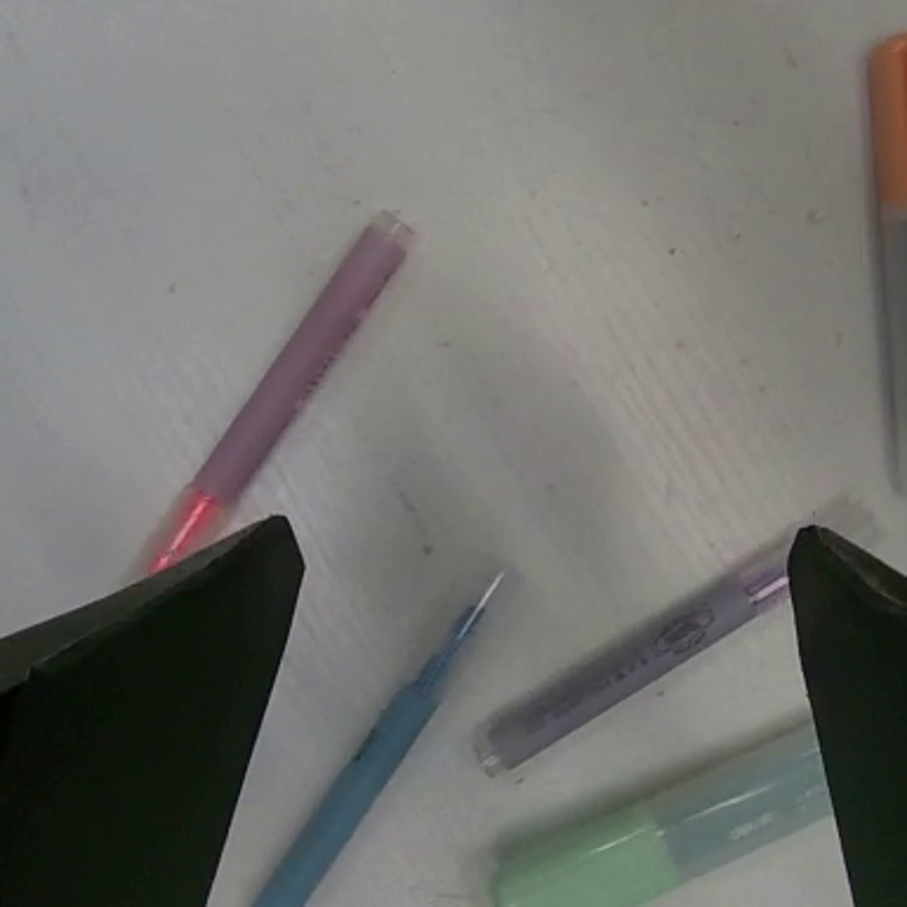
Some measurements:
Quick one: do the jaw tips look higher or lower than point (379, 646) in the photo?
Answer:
higher
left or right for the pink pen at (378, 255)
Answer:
left
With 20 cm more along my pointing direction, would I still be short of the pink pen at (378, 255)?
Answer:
no
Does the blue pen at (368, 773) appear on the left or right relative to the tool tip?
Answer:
left
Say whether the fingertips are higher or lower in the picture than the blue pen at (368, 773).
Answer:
higher
